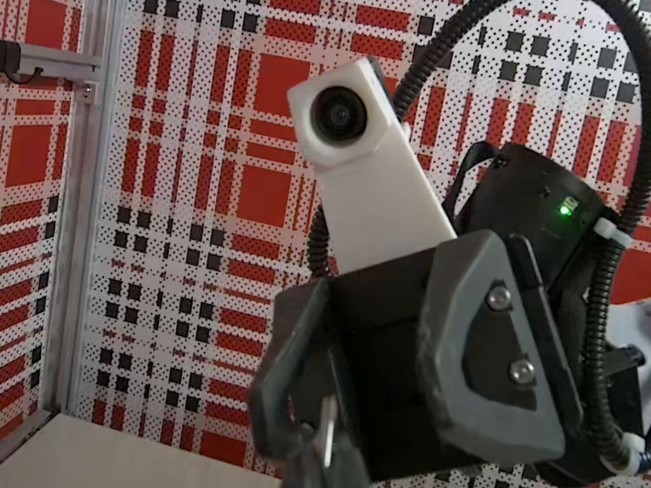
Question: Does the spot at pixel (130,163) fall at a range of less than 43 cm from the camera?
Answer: no

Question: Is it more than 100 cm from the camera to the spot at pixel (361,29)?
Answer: no

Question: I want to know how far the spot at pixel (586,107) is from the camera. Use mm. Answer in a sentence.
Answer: In this image, the depth of the spot at pixel (586,107) is roughly 641 mm.

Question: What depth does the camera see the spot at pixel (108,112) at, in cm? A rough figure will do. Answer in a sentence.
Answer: The camera sees the spot at pixel (108,112) at a depth of 72 cm.

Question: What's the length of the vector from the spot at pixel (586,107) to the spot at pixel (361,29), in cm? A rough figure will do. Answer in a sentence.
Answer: As the crow flies, the spot at pixel (586,107) to the spot at pixel (361,29) is 29 cm.

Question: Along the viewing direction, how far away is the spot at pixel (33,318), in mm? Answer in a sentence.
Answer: Measured from the camera, the spot at pixel (33,318) is 741 mm away.

